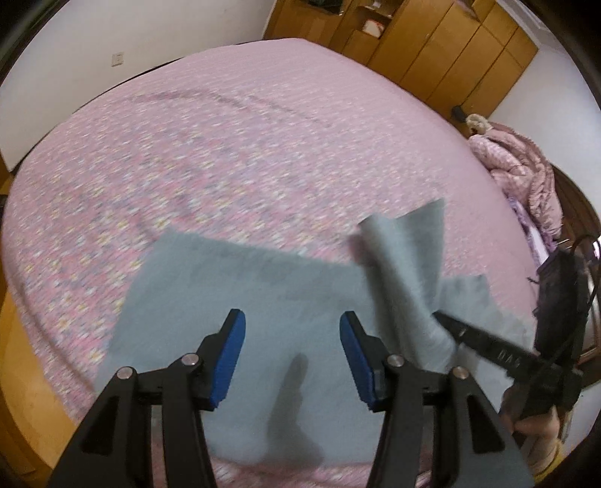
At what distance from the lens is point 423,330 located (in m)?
0.141

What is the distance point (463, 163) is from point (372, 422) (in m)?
0.787

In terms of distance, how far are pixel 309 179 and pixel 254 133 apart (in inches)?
3.17

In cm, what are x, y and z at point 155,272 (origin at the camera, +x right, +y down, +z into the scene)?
(-8.3, 0.9, 12.4)

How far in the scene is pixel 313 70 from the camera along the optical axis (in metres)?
0.443

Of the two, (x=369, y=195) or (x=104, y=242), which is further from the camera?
(x=369, y=195)

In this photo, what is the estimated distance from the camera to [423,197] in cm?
28.1

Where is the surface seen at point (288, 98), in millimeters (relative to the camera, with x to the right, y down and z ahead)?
(-4, -240, 290)

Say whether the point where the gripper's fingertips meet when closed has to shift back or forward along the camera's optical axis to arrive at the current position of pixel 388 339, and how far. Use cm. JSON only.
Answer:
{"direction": "forward", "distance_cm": 2.5}

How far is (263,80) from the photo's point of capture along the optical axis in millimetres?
306

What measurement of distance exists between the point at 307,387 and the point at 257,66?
518 mm

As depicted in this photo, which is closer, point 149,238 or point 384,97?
point 149,238

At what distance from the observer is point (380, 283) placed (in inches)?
6.95

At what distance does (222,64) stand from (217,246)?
398mm

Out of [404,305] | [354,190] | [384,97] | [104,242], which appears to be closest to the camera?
[104,242]

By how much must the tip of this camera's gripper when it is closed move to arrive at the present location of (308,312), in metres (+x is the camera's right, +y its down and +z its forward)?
(0.011, 0.001, 0.016)

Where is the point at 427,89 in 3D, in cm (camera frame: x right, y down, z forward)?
(144.5, -178.3, 163.9)

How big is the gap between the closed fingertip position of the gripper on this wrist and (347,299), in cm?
5.1

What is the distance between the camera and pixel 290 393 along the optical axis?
11.9 centimetres

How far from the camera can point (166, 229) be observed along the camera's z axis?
13.8cm

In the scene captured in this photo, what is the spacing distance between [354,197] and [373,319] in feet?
0.392

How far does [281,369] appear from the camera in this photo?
0.124 m

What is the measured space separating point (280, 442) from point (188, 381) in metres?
0.082

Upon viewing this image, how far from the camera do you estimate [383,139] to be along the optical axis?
1.086ft

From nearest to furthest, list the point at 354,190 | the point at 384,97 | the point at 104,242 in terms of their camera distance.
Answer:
the point at 104,242, the point at 354,190, the point at 384,97

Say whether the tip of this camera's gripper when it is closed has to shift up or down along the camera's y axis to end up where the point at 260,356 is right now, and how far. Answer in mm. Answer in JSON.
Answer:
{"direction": "down", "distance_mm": 23}

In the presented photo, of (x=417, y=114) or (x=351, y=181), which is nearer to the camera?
(x=351, y=181)
